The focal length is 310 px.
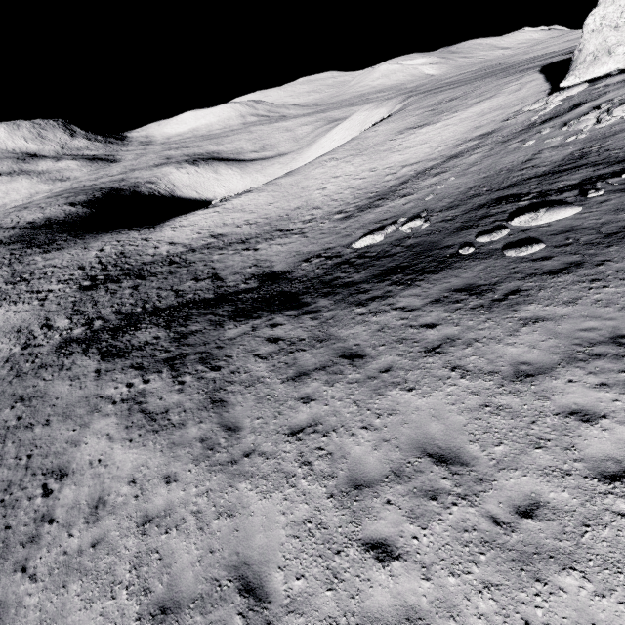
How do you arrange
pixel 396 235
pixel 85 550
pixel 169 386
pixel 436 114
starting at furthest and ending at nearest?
pixel 436 114 → pixel 396 235 → pixel 169 386 → pixel 85 550

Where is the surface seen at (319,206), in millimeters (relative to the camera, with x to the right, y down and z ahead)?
(817, -11814, 34844)

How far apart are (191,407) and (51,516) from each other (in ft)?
15.1

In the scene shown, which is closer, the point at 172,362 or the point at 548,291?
the point at 548,291

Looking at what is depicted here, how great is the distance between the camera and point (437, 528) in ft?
16.6

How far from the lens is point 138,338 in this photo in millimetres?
18562

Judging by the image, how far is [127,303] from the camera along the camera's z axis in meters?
25.1

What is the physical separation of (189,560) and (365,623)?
379 centimetres

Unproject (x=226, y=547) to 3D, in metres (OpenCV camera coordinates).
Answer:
(-1.74, 4.73, 6.29)

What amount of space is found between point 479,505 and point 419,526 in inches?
40.5

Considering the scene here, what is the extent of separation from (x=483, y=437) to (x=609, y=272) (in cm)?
570

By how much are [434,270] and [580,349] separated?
610 centimetres

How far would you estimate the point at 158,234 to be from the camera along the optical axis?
142ft

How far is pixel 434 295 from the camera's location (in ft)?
34.0

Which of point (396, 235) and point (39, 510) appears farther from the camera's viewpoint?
point (396, 235)

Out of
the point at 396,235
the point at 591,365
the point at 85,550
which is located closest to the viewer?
the point at 591,365

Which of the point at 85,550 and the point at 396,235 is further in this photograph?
the point at 396,235

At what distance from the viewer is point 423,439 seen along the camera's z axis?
6359mm

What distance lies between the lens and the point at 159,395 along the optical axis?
12297mm

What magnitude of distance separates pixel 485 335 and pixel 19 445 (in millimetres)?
17544

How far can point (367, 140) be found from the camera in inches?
1841

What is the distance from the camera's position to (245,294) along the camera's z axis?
19391mm

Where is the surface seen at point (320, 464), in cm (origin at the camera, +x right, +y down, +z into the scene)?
(18, 335, 689)
